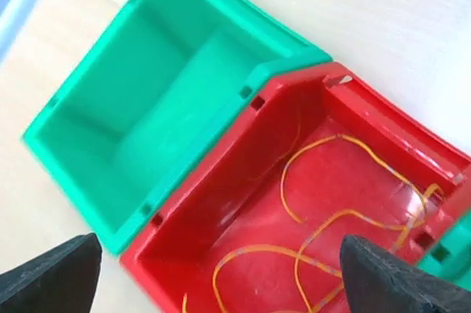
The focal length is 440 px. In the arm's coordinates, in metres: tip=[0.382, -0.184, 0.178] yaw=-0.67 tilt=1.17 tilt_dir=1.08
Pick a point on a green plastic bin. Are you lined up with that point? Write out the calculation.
Green plastic bin: at (186, 53)
Where the gripper would land if lowered straight down: (321, 274)
Error right in the image ≈ -0.091 m
Error up in the image ≈ 0.170 m
Image right, in the arm's axes = (cos(yaw), sin(yaw)) = (cos(-0.67), sin(-0.67)) = (0.784, -0.621)
Image up, in the arm's axes = (-sin(yaw), cos(yaw)) = (0.621, 0.784)
Move = error right × image right + error up × image up = -0.091 × (0.784, -0.621) + 0.170 × (0.621, 0.784) = (0.034, 0.190) m
Target = tip + move = (0.382, -0.184) + (0.034, 0.190) = (0.416, 0.006) m
Distance to move = √(0.034² + 0.190²) = 0.193 m
Lined up (within 0.02 m)? 0.193 ≥ 0.02, so no
